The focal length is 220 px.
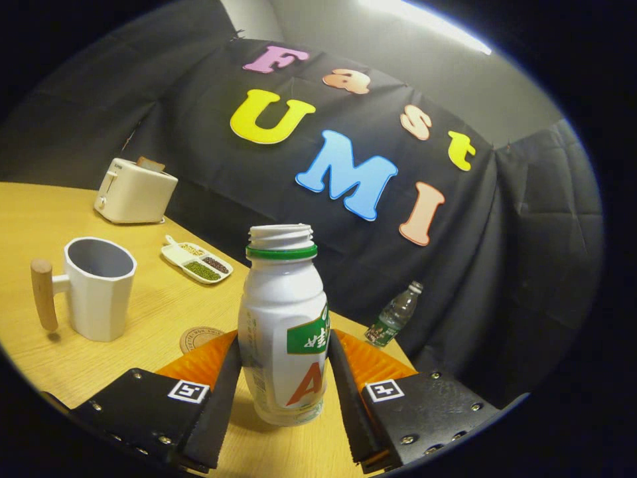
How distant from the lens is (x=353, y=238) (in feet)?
2.700

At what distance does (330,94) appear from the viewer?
79.3 cm

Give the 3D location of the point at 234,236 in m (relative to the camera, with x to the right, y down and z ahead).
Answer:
(-0.320, -0.015, 0.790)

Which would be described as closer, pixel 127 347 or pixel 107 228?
pixel 127 347

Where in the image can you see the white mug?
(95, 289)

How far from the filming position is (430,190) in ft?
2.768

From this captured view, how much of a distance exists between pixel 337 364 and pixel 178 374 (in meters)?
0.084

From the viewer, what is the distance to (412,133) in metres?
0.826

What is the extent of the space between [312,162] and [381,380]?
831 millimetres

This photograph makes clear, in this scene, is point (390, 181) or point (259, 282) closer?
point (259, 282)

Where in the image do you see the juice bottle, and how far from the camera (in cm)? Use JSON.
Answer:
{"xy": [284, 325], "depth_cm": 9.8}

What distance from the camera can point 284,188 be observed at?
2.609 feet

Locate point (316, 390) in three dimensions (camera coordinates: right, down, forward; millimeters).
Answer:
(3, 112, 108)

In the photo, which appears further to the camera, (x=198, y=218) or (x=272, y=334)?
(x=198, y=218)

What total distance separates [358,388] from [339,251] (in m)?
0.752

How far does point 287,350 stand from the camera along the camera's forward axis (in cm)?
9.8

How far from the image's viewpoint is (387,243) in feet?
2.746

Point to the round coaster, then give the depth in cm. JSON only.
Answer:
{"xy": [198, 337], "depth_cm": 23.7}

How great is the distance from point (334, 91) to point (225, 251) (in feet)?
3.145

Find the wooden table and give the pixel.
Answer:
[12,219]

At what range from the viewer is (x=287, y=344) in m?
0.098
